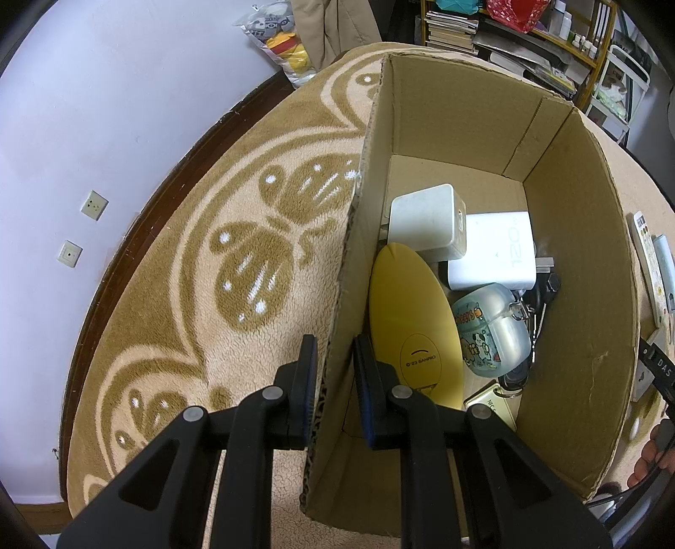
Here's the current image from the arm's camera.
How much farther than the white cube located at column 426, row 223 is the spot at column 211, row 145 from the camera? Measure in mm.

About 750 millimetres.

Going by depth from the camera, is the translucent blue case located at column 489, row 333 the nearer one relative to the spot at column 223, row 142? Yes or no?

Yes.

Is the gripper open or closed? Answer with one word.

Open

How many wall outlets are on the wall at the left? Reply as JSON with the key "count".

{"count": 2}

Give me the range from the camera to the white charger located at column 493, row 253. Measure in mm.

About 143 millimetres.

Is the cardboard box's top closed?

No, the top of the cardboard box is open.

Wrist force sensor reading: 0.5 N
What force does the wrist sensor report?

0.5 N

